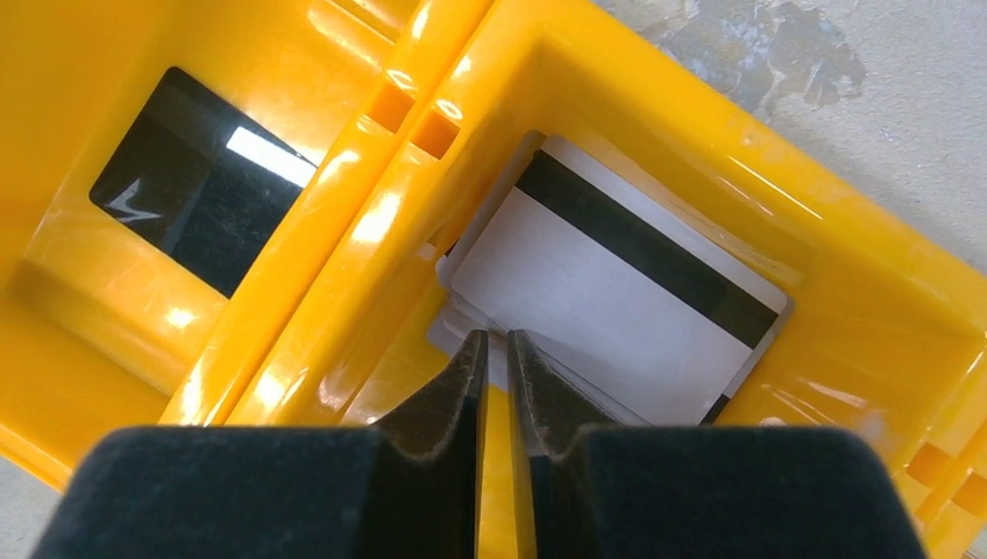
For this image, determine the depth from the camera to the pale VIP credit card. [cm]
About 14.4 cm

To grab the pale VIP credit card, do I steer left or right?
Right

